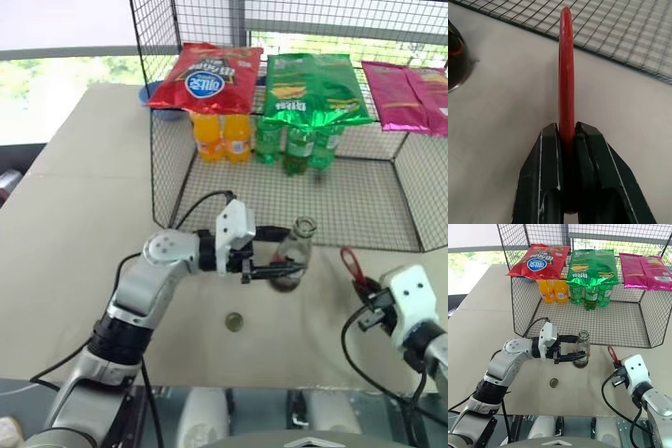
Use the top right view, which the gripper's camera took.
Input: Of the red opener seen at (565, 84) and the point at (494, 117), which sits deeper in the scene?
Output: point at (494, 117)
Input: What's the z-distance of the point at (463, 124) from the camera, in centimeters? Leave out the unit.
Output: 11.9
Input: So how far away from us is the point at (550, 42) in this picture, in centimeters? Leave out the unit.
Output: 16.3
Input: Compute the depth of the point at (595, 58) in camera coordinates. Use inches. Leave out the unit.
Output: 6.2
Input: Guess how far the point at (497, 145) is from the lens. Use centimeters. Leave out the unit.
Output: 11.3
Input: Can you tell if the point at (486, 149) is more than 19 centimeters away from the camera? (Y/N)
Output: N
